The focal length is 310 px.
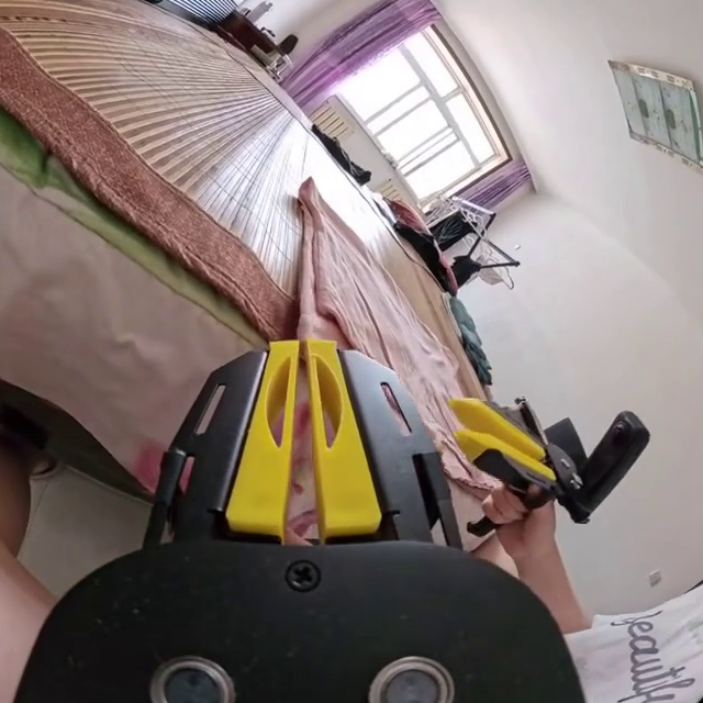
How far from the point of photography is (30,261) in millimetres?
172

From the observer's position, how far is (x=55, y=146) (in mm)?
158

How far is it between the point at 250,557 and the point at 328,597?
0.02m

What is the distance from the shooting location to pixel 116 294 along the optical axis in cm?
23.2

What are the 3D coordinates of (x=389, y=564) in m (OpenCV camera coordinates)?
(0.009, 0.041, 0.053)

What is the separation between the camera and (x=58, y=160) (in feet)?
0.55

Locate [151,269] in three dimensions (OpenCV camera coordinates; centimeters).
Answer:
(-19.0, -7.9, 25.0)

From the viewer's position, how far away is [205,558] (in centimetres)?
4.7

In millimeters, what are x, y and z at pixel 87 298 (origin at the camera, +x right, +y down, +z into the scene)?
(-242, -49, 216)

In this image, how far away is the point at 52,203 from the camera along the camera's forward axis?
17.3 centimetres

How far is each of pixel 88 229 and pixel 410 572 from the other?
32.9 centimetres

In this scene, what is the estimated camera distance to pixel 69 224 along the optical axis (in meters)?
0.19

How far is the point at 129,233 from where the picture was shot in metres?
0.23

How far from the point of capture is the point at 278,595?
0.04 m
